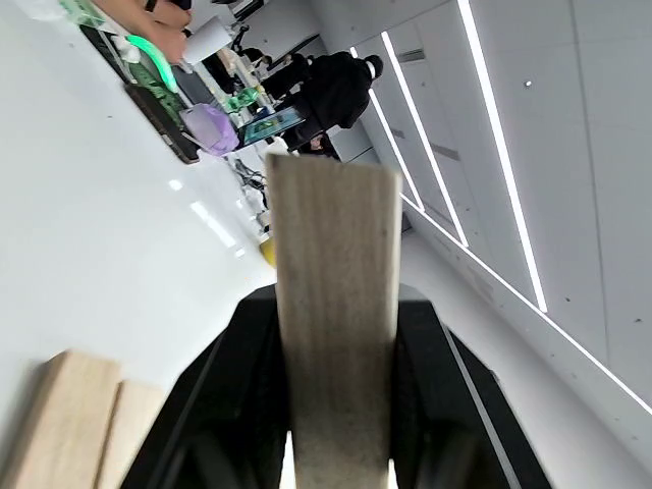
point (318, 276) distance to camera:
6.3 cm
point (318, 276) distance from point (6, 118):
35.1 cm
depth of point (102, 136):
36.7 cm
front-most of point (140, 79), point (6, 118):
Point (6, 118)
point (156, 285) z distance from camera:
31.0 cm
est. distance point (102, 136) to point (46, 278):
23.6 cm
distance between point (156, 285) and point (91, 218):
8.1 cm
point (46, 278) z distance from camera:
21.4 cm
